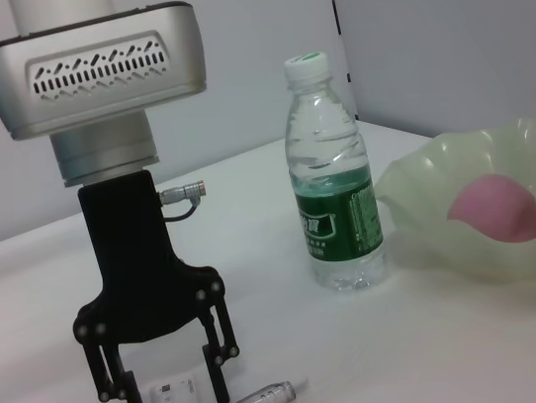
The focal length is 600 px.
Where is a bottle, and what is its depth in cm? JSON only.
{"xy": [326, 155], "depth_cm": 42.4}
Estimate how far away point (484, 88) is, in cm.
63.9
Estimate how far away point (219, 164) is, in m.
0.85
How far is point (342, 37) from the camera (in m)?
0.89
